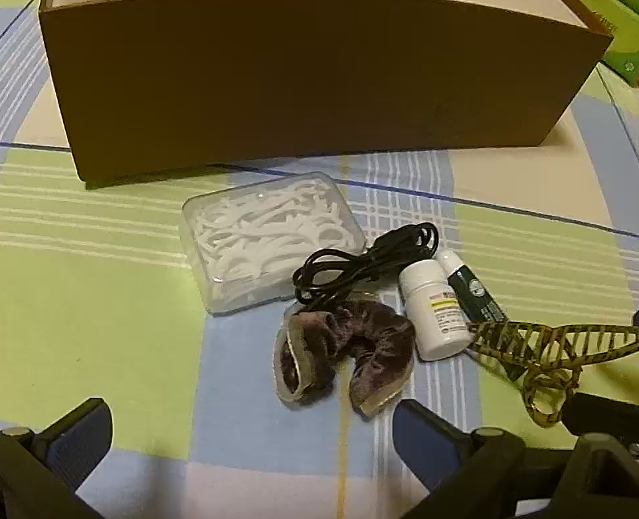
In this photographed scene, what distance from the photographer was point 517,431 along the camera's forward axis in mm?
237

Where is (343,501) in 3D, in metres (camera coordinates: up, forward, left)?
(-0.107, 0.203, -0.013)

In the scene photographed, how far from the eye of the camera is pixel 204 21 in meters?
0.20

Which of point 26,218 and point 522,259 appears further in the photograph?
point 522,259

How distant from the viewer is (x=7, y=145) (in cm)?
26.7

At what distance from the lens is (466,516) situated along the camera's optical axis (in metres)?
0.07

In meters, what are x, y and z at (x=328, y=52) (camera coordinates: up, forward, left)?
(0.103, 0.232, -0.007)

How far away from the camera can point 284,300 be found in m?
0.25

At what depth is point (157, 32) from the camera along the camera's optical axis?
0.19m

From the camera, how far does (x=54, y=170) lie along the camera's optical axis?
26.4 cm

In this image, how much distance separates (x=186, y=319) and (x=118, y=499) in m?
0.09

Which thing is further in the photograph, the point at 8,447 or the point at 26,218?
the point at 26,218

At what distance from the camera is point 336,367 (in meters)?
0.24

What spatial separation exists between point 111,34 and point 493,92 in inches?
8.91

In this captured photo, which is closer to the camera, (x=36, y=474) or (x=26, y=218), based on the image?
(x=36, y=474)

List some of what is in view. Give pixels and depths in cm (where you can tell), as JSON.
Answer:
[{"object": "white pill bottle", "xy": [434, 311], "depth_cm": 23.8}, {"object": "black cable", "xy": [363, 261]}, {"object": "green tube", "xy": [472, 295], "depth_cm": 26.3}, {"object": "brown box", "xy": [316, 83], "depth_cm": 24.9}, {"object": "purple scrunchie", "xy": [343, 351], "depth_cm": 22.3}]

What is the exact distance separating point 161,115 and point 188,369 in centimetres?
12.7

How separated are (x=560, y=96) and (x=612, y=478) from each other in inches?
11.85
